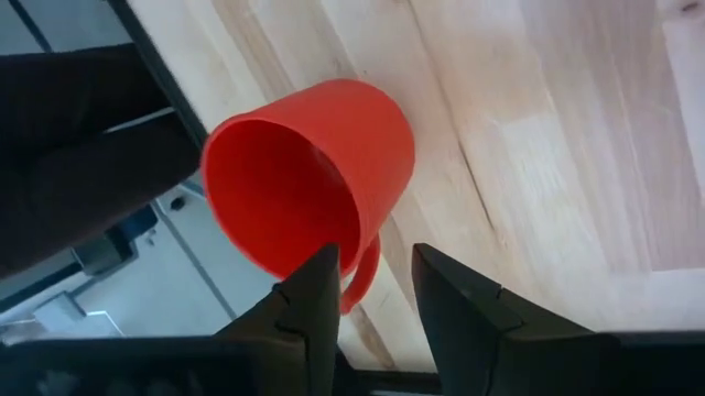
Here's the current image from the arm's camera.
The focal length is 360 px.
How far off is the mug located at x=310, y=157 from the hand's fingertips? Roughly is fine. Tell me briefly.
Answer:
The mug located at x=310, y=157 sits 5 in from the gripper's fingertips.
